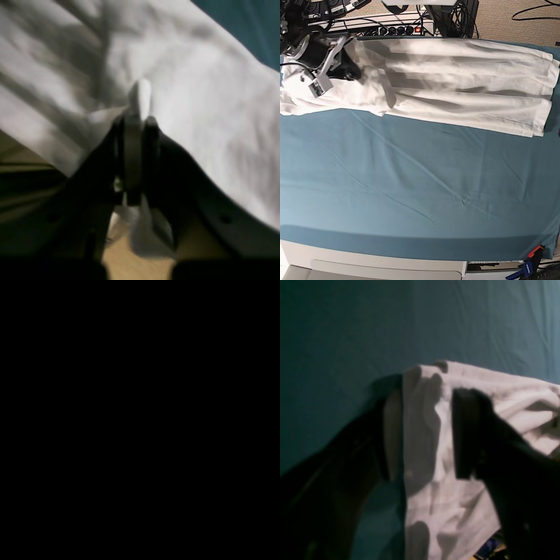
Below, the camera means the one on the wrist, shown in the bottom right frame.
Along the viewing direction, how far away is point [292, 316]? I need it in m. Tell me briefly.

The camera sees point [292, 316] at a depth of 0.125 metres.

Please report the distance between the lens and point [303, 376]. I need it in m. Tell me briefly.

The distance from the camera to point [303, 376] is 0.131 metres.

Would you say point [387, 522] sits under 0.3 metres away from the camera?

yep

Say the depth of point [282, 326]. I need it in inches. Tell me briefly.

In camera coordinates, point [282, 326] has a depth of 4.8 inches.

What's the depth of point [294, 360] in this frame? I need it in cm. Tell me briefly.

In camera coordinates, point [294, 360] has a depth of 12.7 centimetres.

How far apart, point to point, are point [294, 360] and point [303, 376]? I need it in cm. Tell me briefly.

The actual distance between point [294, 360] and point [303, 376] is close to 1.0 centimetres.

